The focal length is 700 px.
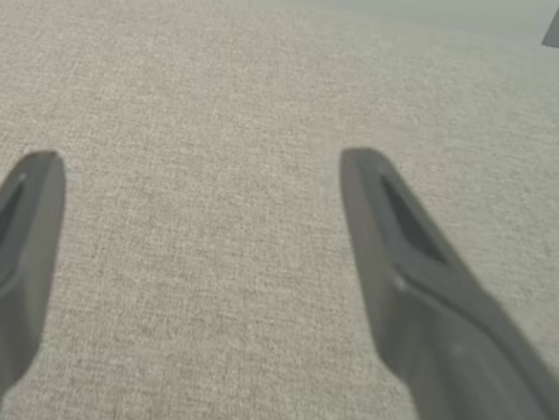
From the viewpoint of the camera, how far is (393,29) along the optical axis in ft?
1.49

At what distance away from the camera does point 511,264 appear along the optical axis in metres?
0.29

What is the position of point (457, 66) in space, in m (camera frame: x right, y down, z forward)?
(0.105, -0.085, 0.422)

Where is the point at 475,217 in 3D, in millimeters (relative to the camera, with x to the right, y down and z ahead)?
(82, 2, 311)

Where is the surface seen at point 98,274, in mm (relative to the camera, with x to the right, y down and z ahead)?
(-63, 23, 251)

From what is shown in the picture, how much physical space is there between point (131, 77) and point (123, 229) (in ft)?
0.36

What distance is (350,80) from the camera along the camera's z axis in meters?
0.38

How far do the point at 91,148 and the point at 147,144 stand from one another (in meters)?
0.02

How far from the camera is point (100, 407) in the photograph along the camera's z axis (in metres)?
0.22

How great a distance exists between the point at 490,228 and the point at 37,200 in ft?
0.80

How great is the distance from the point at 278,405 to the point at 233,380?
0.050 ft

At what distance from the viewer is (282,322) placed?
252 mm

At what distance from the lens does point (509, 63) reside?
443 millimetres

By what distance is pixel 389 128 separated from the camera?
0.35 meters

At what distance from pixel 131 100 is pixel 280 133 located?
7.3 centimetres

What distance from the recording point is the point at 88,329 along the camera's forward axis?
236 millimetres

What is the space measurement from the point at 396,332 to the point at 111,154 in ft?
0.76

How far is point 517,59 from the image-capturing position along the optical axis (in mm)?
453
